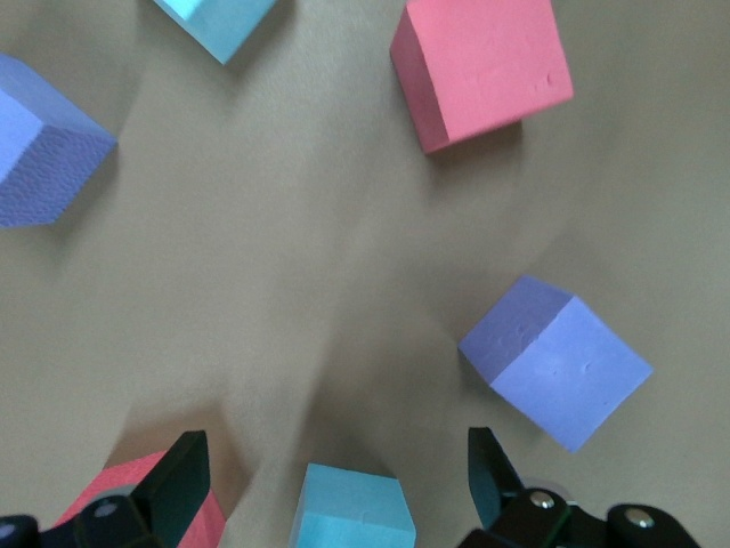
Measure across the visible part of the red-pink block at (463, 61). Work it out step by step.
True size ≈ 7.8 cm
Endpoints: (400, 83), (557, 30)
Size in the image = sqrt((557 - 400)^2 + (83 - 30)^2) = 166 px
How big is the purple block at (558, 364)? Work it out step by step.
True size ≈ 8.1 cm
Endpoints: (496, 305), (610, 413)
Size in the image = sqrt((610 - 496)^2 + (413 - 305)^2) = 157 px
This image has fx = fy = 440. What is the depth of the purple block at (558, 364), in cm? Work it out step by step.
Depth = focal length * true size / size in the image = 440 * 8.1 / 157 = 22.7 cm
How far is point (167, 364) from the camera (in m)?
0.264
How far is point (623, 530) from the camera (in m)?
0.092
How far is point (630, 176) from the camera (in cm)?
26.0
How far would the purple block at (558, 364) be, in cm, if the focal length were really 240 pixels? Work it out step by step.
Depth = focal length * true size / size in the image = 240 * 8.1 / 157 = 12.4 cm
